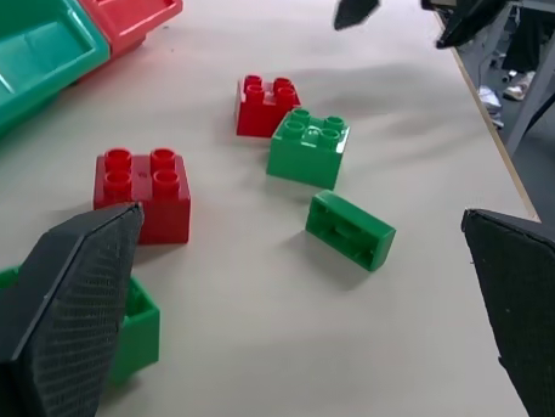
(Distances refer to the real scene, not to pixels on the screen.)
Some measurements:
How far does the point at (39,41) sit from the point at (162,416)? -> 17.8 cm.
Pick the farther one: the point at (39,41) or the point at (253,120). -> The point at (253,120).
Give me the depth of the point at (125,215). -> 9.4 cm.
